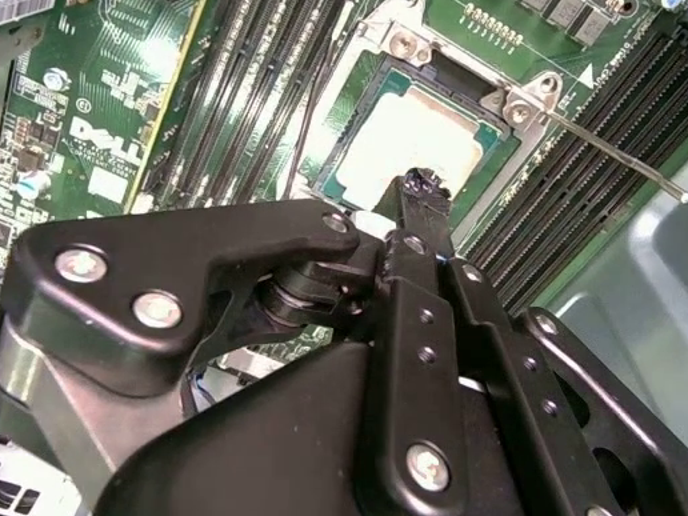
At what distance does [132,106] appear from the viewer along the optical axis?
19.0 centimetres

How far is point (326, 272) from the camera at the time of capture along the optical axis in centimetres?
10.8

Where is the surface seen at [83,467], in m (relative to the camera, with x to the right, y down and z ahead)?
(-0.031, 0.025, 0.064)

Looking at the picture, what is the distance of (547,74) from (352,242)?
0.350 ft

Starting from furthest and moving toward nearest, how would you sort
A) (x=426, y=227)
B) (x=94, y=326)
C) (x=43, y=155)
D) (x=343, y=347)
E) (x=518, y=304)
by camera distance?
(x=518, y=304), (x=43, y=155), (x=426, y=227), (x=343, y=347), (x=94, y=326)

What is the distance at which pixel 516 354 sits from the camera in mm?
96

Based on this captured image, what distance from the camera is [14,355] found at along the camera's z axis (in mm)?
70

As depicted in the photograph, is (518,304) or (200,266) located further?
(518,304)

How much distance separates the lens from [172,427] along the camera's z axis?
0.07 meters

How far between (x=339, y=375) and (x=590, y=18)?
142 mm

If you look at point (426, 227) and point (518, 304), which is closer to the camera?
point (426, 227)

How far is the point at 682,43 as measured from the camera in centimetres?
15.1

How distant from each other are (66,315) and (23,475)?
235 mm

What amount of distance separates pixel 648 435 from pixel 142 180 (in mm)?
155

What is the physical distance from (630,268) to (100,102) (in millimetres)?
205

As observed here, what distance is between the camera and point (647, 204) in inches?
7.83

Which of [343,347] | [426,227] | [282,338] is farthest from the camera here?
[426,227]

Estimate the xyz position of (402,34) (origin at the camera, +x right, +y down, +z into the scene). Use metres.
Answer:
(0.019, -0.071, 0.164)

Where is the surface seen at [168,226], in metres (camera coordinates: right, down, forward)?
(-0.028, -0.005, 0.087)

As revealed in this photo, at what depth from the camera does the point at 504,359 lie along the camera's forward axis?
93mm

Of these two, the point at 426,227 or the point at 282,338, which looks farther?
the point at 426,227

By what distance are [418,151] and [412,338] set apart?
111mm

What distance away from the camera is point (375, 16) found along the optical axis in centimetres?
16.5
